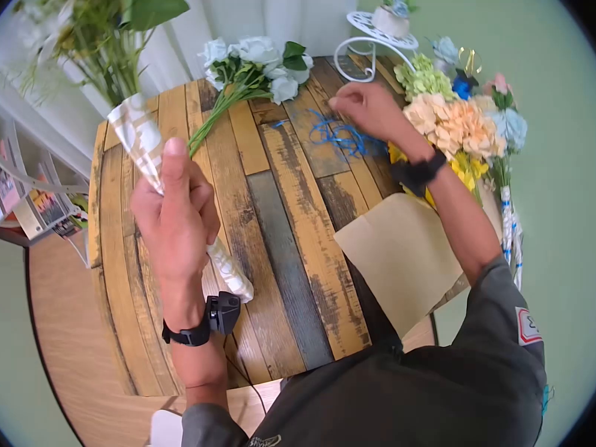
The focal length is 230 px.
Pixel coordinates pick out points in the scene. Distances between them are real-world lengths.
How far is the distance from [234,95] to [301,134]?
18.9 centimetres

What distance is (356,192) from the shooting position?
478 millimetres

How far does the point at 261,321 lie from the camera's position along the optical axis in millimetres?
393

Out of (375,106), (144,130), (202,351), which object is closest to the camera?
(144,130)

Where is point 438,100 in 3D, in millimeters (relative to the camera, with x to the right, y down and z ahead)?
(297, -254, 360)

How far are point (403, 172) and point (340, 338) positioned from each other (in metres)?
0.318

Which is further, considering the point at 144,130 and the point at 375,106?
the point at 375,106

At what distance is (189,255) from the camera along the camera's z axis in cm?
16.6

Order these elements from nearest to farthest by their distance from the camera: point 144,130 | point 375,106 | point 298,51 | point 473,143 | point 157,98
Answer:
point 144,130 → point 375,106 → point 473,143 → point 298,51 → point 157,98

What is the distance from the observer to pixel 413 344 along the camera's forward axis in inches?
38.73

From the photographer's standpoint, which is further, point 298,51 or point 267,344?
point 298,51

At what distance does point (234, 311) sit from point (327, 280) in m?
0.214

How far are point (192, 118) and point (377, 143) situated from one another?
1.574 ft

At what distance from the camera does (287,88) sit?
1.609 ft

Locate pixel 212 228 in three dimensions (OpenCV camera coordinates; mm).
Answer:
(-78, 5, 199)

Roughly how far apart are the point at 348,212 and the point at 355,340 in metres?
0.259

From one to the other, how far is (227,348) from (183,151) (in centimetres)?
36.4

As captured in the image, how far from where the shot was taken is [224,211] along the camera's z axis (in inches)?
17.56

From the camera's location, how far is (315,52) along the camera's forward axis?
615 millimetres

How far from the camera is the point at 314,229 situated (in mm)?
447

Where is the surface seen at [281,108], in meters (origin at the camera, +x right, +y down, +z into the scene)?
(-0.041, -0.294, 0.535)

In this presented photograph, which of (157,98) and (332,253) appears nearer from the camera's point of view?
(332,253)

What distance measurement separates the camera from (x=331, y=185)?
0.478 metres
